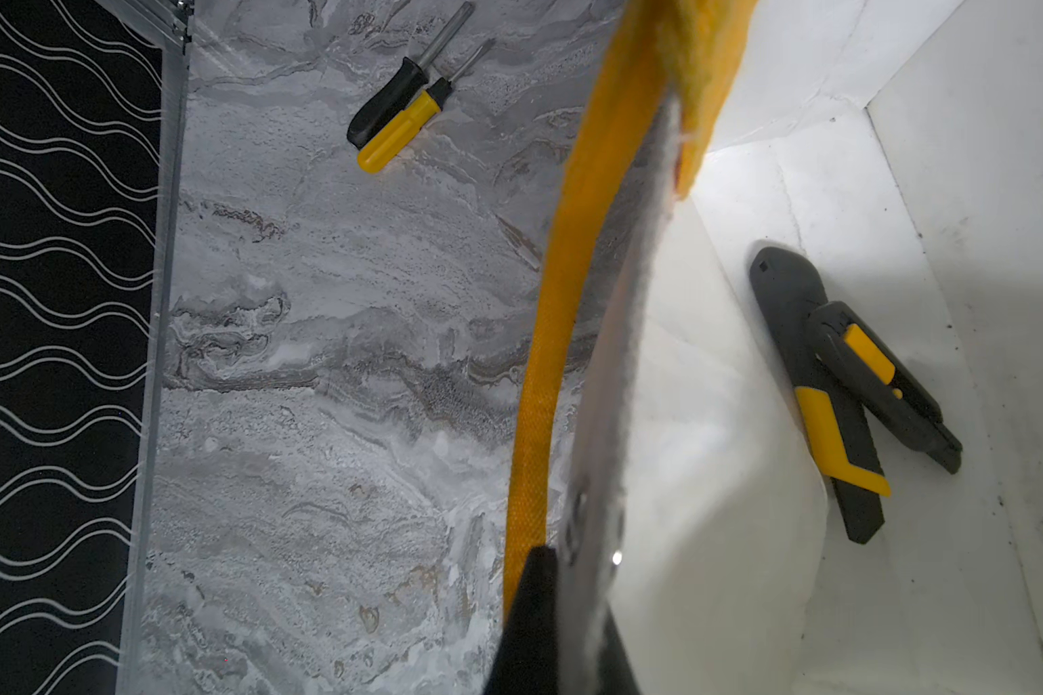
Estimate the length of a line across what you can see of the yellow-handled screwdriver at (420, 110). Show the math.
Real size ≈ 14.1 cm
Opposite edges: (362, 168), (493, 40)
Apparent size = √((493 − 362)² + (168 − 40)²) = 183 px
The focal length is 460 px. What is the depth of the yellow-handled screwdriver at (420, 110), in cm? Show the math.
Depth = focal length × real size / apparent size = 460 × 14.1 / 183 = 35.4 cm
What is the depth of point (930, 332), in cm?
25.8
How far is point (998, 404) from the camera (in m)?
0.234
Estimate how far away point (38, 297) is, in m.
0.341
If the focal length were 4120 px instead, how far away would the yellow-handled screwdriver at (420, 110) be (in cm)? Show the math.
Depth = focal length × real size / apparent size = 4120 × 14.1 / 183 = 317.4 cm
